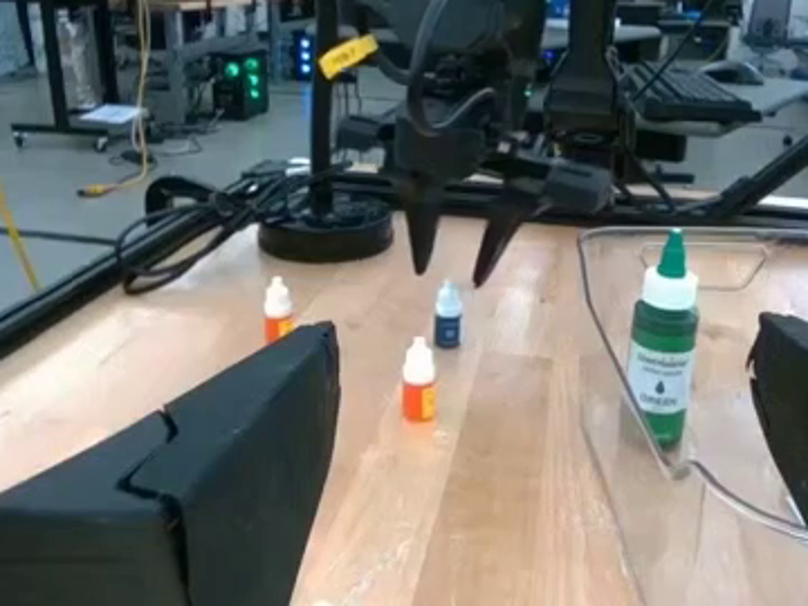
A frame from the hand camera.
Give me the side offset to the tiny bottle at (418, 371), measured from the fingertips. Report lengths in centimeters. Answer: left by 4.3 centimetres
Vertical offset of the tiny bottle at (418, 371) w.r.t. gripper axis, end-effector frame. Report lengths in centimeters. Answer: down by 18.0 centimetres
Find the depth of the green-tipped bottle at (663, 317). Report lengths in centimeters. Answer: ~38.7 centimetres
Where does the green-tipped bottle at (663, 317) sit, left or right, with respect to the gripper? Answer: right
Along the approach direction, how far is the tiny bottle at (418, 371) past the fingertips? Report lengths in centimeters. Answer: ~27.4 centimetres
